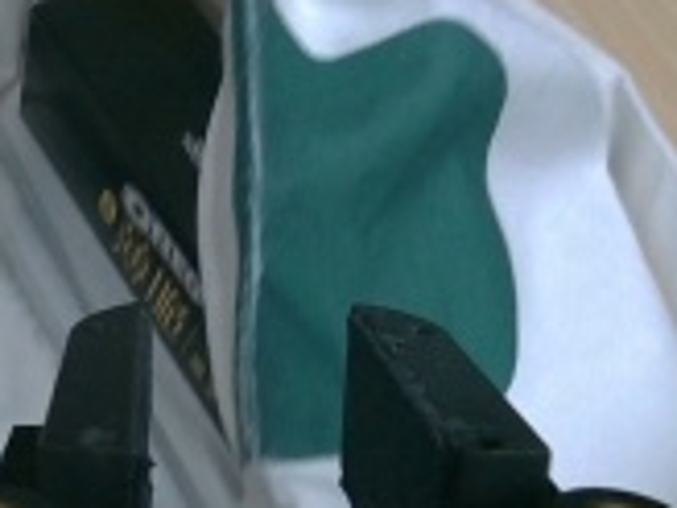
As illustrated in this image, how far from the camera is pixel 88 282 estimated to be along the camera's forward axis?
27.4 centimetres

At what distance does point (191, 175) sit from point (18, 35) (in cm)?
9.6

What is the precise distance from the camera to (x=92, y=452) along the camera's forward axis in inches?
2.80

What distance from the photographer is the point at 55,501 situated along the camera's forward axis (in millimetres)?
70

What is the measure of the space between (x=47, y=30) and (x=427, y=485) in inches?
8.55

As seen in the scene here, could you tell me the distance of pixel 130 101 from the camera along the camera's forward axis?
0.253m

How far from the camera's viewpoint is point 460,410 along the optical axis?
0.271 ft

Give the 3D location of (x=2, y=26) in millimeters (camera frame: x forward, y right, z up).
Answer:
(290, -112, 76)

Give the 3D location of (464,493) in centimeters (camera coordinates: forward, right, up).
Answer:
(7.6, 1.0, -2.0)

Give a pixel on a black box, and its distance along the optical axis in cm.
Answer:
(134, 138), 24.8 cm

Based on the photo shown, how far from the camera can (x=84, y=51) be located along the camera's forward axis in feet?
0.838

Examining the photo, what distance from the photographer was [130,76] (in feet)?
0.842

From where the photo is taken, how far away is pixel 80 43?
25.6 centimetres
